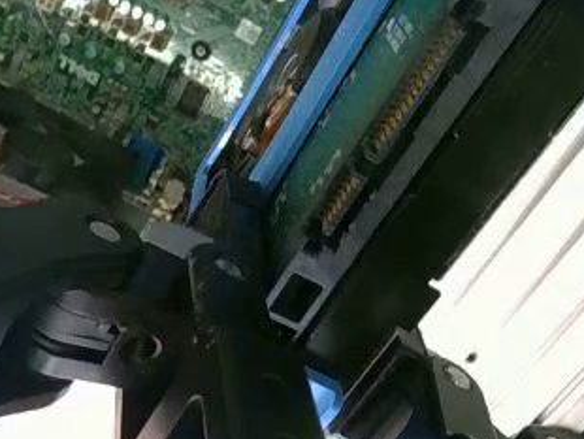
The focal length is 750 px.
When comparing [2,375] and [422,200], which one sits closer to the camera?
[2,375]

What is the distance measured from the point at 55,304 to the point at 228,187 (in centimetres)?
5.6

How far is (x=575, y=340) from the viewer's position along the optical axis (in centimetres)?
55.4

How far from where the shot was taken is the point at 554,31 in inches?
4.43

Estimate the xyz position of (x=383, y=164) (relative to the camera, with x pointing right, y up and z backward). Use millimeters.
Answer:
(15, 9, -122)

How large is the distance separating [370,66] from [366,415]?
0.06m

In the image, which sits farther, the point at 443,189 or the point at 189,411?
the point at 443,189

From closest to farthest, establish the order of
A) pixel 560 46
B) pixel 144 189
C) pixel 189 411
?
1. pixel 189 411
2. pixel 560 46
3. pixel 144 189

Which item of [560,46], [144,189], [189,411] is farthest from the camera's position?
[144,189]

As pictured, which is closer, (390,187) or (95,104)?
(390,187)

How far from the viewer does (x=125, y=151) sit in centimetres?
42.4

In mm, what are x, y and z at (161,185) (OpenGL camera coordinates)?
(-82, 21, -469)

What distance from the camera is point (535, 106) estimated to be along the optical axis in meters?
0.12

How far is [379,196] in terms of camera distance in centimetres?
12.4

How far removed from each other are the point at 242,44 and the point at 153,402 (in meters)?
0.37

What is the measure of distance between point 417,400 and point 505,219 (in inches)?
16.31

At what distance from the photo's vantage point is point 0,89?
408 mm

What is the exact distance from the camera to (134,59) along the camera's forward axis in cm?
45.7

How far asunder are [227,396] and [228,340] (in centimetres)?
1.3

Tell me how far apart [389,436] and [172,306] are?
0.04 metres

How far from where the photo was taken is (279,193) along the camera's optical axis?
0.494 feet

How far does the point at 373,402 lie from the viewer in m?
0.13

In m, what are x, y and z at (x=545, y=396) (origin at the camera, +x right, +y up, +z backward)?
(0.196, -0.137, -0.576)
